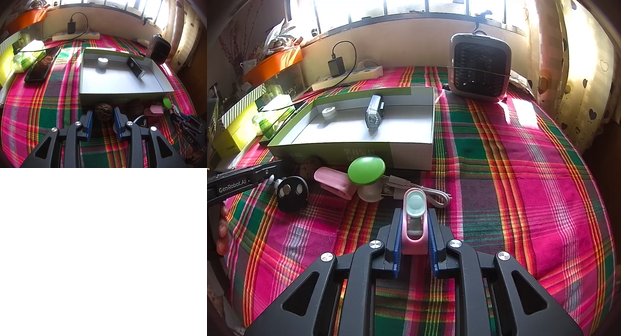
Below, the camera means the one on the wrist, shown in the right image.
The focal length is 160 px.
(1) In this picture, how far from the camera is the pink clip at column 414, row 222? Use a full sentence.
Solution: By my estimate, the pink clip at column 414, row 222 is 10.6 cm from the camera.
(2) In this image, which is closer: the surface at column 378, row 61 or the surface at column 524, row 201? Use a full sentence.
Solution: Out of the surface at column 378, row 61 and the surface at column 524, row 201, closest to the camera is the surface at column 524, row 201.
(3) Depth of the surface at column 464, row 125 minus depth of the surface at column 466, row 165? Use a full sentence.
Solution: From the viewpoint, the surface at column 464, row 125 is farther than the surface at column 466, row 165 by approximately 5.1 cm.
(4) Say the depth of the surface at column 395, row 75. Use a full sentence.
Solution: The z-distance from the camera to the surface at column 395, row 75 is 41.5 cm.
